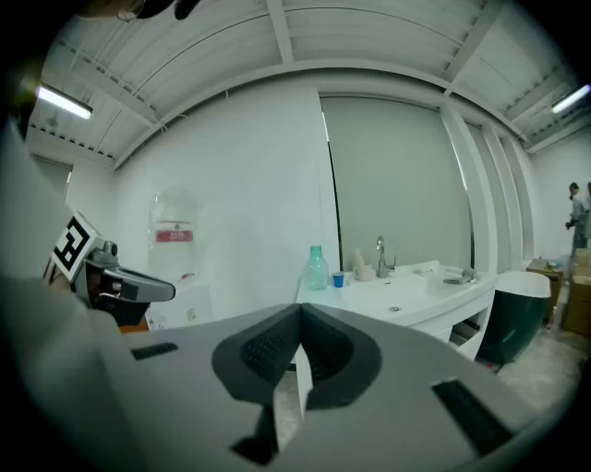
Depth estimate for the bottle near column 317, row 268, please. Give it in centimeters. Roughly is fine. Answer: 71 cm.
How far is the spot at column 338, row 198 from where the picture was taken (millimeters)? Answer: Roughly 986 mm.
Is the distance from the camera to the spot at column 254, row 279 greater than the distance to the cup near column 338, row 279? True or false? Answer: true
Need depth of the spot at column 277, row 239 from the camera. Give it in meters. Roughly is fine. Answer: About 0.89 m from the camera.
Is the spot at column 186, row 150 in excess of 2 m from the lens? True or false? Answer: false
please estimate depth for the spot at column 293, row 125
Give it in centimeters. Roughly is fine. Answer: The depth is 94 cm.
